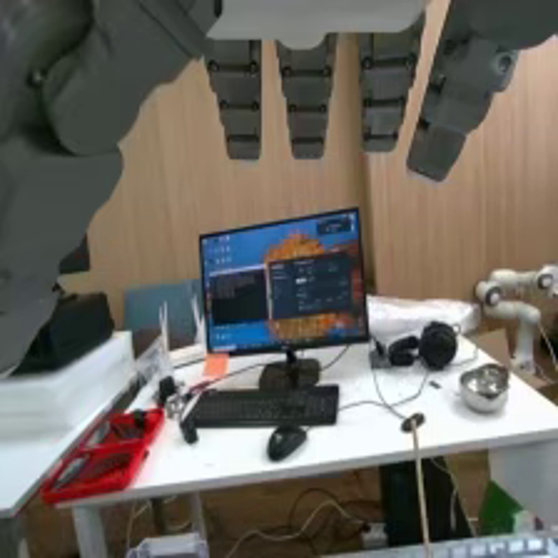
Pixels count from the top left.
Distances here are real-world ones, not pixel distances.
Straight-line distance, the spot at pixel (x=120, y=267) to the spot at pixel (x=499, y=477): 289.2 centimeters.
Measured from the camera, the spot at pixel (x=514, y=521) is 105.2 centimeters away.
By my estimate, the spot at pixel (x=312, y=208) is 282.4 centimeters from the camera.
Of the spot at pixel (x=36, y=501) and the spot at pixel (x=203, y=479), the one sitting further away is the spot at pixel (x=36, y=501).
Looking at the spot at pixel (x=499, y=477) and the spot at pixel (x=120, y=267), the one further back is the spot at pixel (x=120, y=267).
